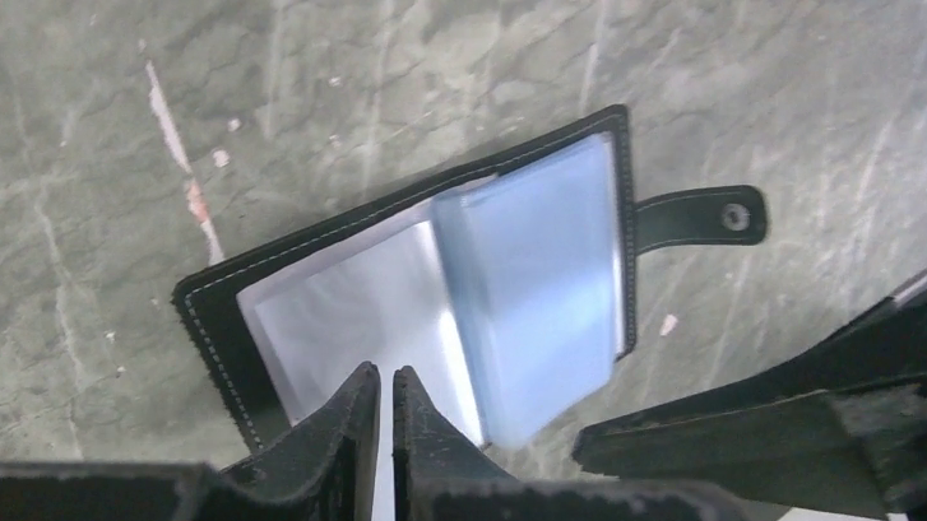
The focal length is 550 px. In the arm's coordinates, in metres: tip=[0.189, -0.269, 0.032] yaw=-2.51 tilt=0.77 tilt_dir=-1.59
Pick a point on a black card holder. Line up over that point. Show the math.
Black card holder: at (715, 215)
Spot straight below the gripper: (361, 354)
Error right in the image ≈ 0.128 m
Error up in the image ≈ 0.036 m
Image right, in the arm's axes = (cos(yaw), sin(yaw)) = (cos(-2.51), sin(-2.51)) = (-0.807, -0.590)
Image up, in the arm's axes = (-sin(yaw), cos(yaw)) = (0.590, -0.807)
Move = error right × image right + error up × image up = 0.128 × (-0.807, -0.590) + 0.036 × (0.590, -0.807) = (-0.082, -0.105) m
Target = tip + move = (0.189, -0.269) + (-0.082, -0.105) = (0.107, -0.374) m
Distance to move = √((-0.082)² + (-0.105)²) = 0.133 m
Lined up before moving (within 0.02 m)? 0.133 ≥ 0.02, so no
